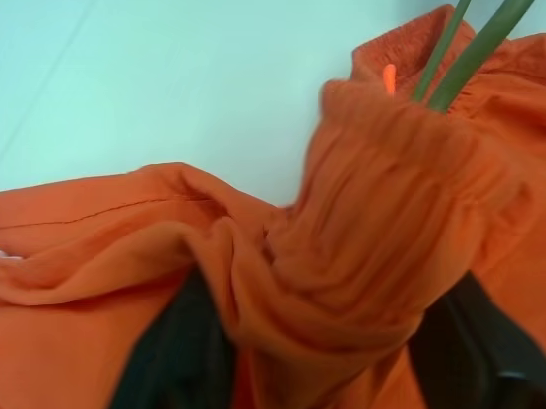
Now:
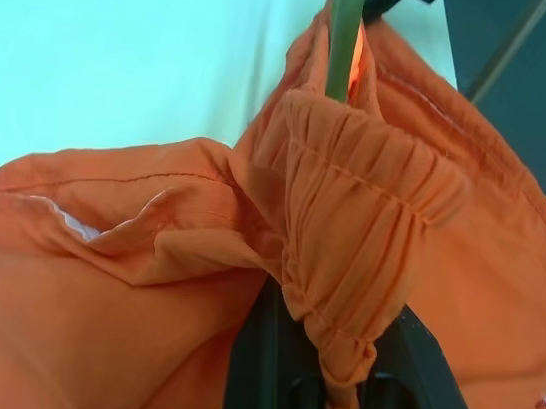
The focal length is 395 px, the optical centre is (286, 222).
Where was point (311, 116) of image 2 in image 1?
moved
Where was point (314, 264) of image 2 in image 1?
moved
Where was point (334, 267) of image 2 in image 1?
moved
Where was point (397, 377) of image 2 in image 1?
on the gripper
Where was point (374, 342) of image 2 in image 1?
on the gripper
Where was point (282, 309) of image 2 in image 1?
on the gripper
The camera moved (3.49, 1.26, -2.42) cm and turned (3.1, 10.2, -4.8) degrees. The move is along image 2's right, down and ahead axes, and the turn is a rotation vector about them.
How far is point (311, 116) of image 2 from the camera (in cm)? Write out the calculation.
In image 1: it moved, so can't triangulate
Depth ≈ 6.2 cm
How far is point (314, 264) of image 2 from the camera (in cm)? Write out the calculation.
In image 1: it moved, so can't triangulate
Depth ≈ 6.2 cm
